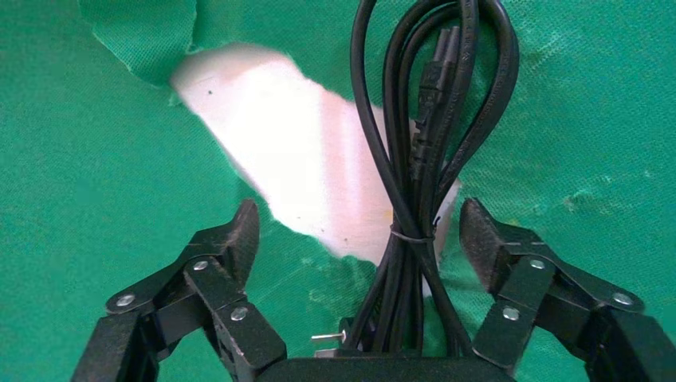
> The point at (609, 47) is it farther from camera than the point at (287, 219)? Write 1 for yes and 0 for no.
0
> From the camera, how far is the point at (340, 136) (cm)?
17.4 centimeters
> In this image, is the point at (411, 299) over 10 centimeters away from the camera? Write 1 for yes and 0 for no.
1
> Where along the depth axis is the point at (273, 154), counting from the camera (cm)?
18.3 centimeters
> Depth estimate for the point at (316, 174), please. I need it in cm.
18.1 centimeters
